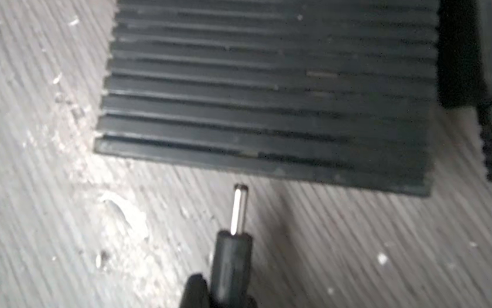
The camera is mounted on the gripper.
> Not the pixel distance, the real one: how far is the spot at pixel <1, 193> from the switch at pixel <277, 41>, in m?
About 0.091 m, straight-line.
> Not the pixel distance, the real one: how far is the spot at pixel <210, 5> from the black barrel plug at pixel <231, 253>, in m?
About 0.049 m, straight-line.
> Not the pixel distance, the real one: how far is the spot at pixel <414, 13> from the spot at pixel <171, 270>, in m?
About 0.082 m, straight-line.
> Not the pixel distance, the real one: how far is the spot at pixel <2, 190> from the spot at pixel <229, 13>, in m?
About 0.084 m, straight-line.
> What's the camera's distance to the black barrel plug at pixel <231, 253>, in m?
About 0.086 m from the camera.
